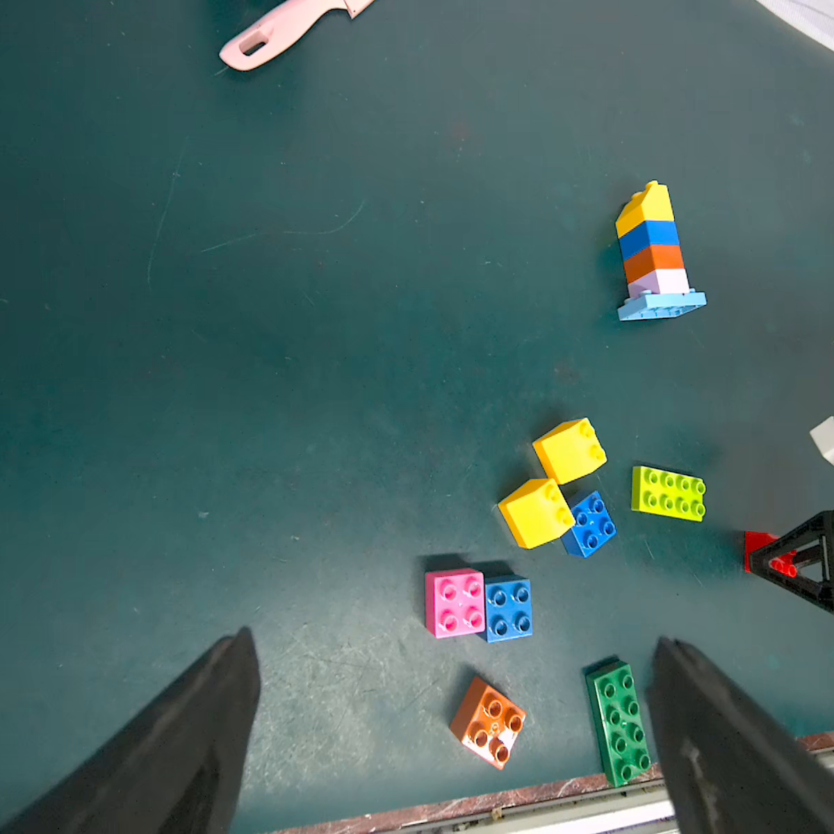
Of the two objects the pink brick at [456, 589] and the orange brick at [488, 722], the closer one to the fingertips is the pink brick.
For the green brick at [613, 696] to get to the pink brick at [456, 589], it must be dragged across the image to the left.
Along the image's vertical axis, the blue brick at [590, 534] is displaced from the orange brick at [488, 722] in this direction: up.
The pink brick at [456, 589], as compared with the blue brick at [590, 534], is found further to the left in the image.
the on-screen vertical direction for getting the green brick at [613, 696] to the blue brick at [590, 534] is up
